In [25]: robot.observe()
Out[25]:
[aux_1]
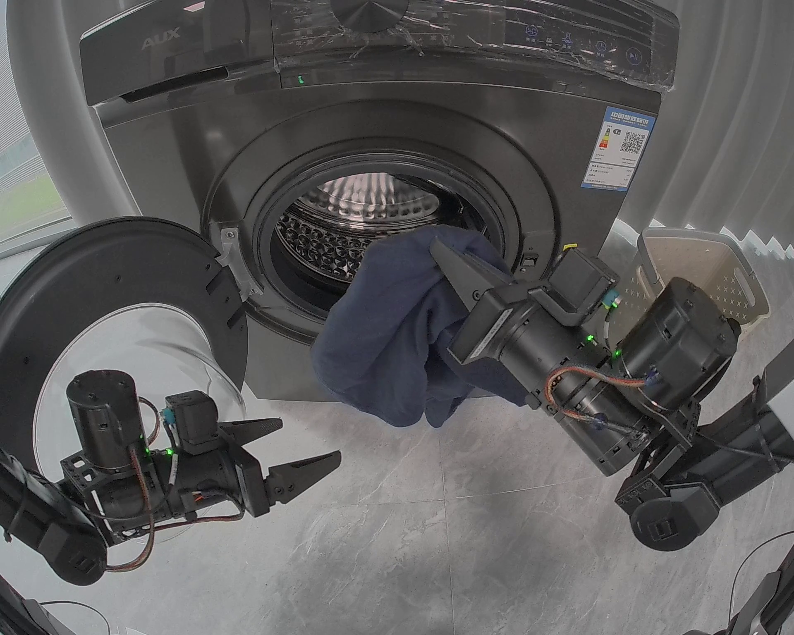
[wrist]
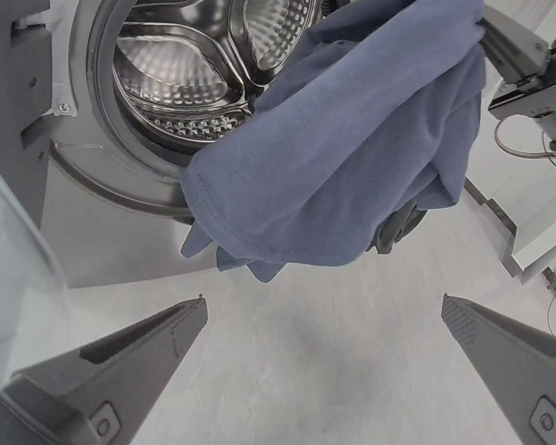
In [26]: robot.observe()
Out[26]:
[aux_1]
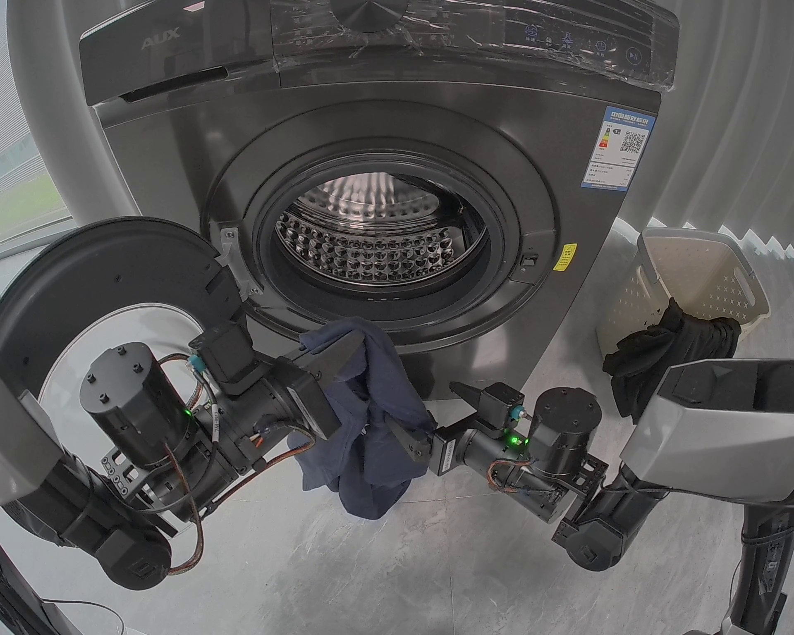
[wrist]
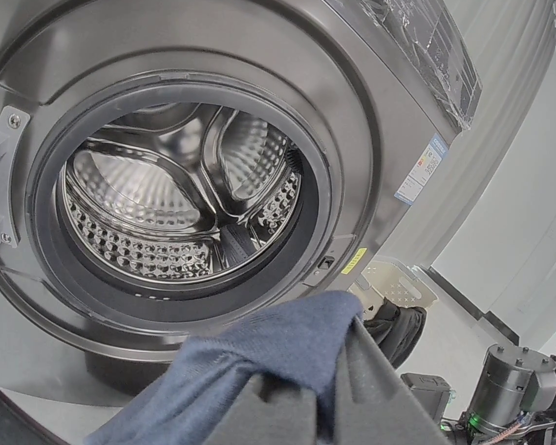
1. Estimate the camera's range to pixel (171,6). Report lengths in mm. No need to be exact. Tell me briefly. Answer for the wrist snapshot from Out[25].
It's roughly 354 mm from the lens.
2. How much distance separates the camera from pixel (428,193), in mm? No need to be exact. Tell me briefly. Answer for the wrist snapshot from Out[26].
Depth: 1479 mm.
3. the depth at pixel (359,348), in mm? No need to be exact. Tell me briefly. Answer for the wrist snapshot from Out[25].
About 661 mm from the camera.
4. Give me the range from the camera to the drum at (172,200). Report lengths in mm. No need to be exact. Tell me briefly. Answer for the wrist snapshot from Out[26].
572 mm from the camera.
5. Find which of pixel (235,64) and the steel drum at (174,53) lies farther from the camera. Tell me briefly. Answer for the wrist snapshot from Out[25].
The more distant is pixel (235,64).
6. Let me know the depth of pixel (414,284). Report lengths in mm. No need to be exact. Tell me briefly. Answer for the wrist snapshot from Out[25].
Pixel (414,284) sits about 921 mm away.
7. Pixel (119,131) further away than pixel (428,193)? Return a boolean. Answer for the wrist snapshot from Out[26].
False
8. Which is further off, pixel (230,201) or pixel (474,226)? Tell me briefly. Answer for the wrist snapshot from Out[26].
Pixel (474,226) is further.
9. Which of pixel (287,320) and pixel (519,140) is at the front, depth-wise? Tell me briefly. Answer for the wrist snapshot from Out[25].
Pixel (287,320) is in front.
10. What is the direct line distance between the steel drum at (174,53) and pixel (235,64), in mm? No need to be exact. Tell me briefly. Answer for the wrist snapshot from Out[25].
Around 142 mm.
